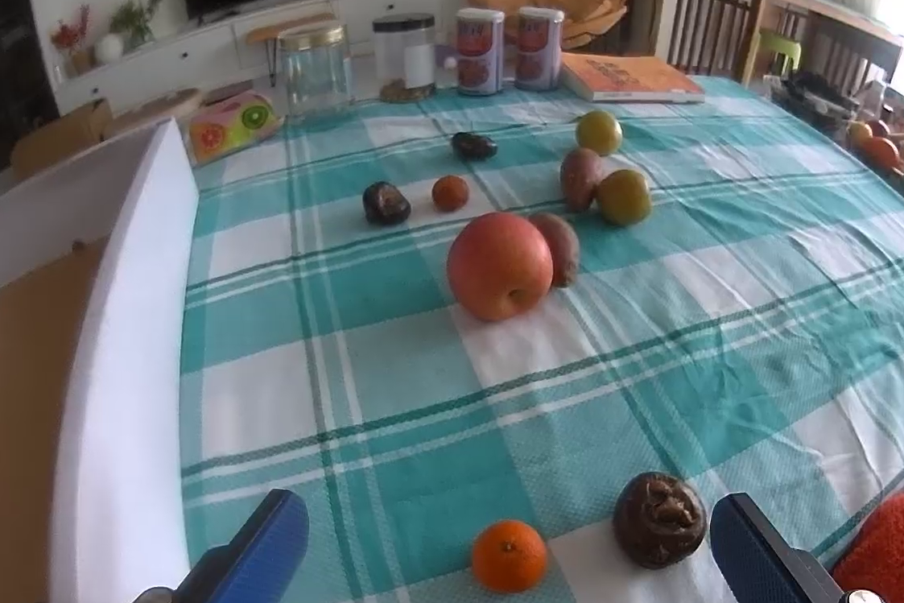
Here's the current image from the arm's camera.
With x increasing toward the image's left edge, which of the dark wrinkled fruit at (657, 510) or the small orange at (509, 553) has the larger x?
the small orange
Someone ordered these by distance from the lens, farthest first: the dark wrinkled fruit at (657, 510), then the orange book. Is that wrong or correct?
wrong
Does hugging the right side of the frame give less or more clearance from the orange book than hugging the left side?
less
